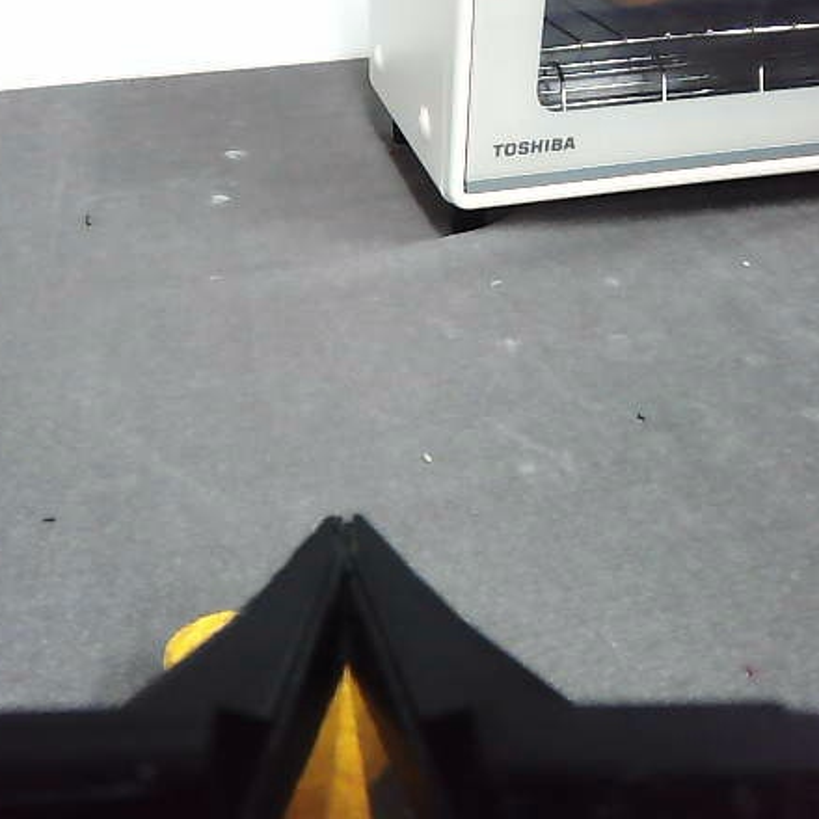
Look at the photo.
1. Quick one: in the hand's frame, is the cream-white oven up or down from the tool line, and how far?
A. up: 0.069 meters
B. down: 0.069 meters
A
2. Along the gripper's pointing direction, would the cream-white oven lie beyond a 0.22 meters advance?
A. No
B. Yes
B
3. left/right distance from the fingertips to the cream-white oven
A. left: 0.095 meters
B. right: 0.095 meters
B
